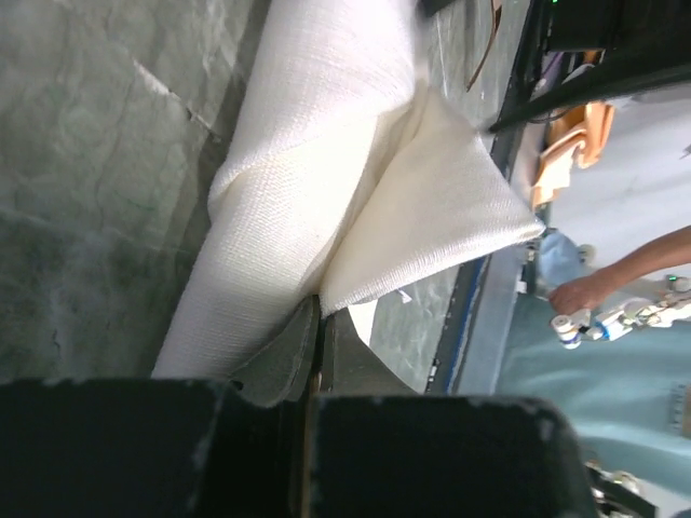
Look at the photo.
the point at (588, 220) z distance from camera: 47.6in
camera-to-point at (114, 213) distance: 3.4in
the point at (24, 77) depth from viewpoint: 2.7in
the point at (585, 229) camera range: 47.9in
distance from camera to the point at (286, 359): 3.6in
the point at (49, 181) camera depth: 2.9in
